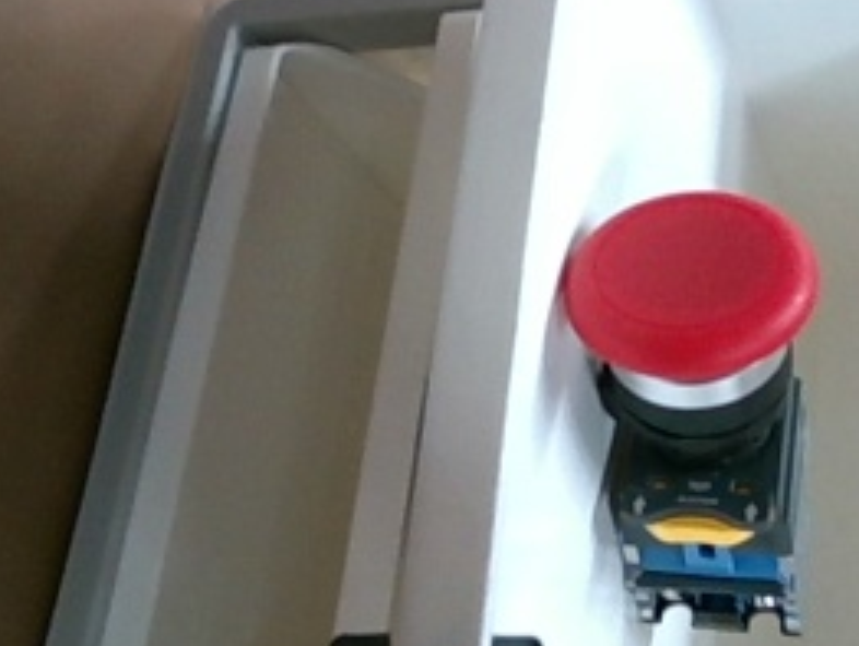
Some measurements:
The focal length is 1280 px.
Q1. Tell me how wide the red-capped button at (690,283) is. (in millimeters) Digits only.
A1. 36

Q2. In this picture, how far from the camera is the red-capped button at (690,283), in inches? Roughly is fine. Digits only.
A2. 7

